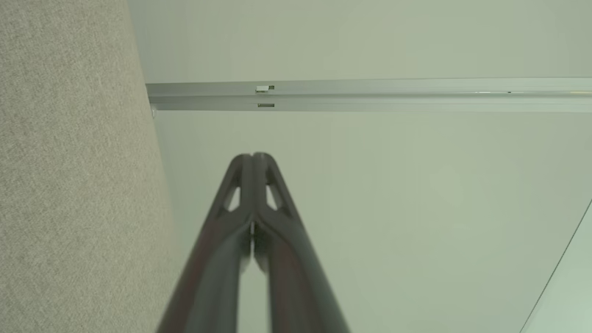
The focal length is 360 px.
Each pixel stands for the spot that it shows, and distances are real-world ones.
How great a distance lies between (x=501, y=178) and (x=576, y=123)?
15.9 centimetres

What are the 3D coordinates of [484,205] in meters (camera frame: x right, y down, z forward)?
(0.393, 0.082, 0.826)

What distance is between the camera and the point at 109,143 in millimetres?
282

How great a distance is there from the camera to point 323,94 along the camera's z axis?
0.671m

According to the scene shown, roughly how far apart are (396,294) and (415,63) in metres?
0.611

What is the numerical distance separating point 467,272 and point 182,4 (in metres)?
0.875

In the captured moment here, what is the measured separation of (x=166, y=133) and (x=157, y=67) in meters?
0.147

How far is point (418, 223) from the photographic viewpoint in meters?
0.851

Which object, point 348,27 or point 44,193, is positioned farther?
point 348,27

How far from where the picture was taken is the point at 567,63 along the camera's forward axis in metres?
0.633

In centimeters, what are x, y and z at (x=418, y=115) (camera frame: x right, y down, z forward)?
(22.2, -9.3, 70.0)

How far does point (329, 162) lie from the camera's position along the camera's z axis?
30.09 inches

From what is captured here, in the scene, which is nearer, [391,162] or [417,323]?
[391,162]

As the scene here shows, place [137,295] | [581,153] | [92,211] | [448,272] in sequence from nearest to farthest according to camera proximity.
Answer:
[92,211], [137,295], [581,153], [448,272]

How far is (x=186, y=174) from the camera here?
31.39 inches

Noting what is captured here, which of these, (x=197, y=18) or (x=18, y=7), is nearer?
(x=18, y=7)

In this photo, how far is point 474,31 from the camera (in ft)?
1.970

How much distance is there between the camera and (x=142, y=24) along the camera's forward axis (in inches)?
23.32

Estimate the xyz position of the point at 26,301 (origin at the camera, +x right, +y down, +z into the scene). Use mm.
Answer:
(-152, 78, 185)

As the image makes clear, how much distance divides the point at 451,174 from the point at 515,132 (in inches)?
5.34

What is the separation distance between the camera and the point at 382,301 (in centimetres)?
99.6

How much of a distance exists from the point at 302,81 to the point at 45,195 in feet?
1.694

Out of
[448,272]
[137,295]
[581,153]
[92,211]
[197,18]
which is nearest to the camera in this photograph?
[92,211]
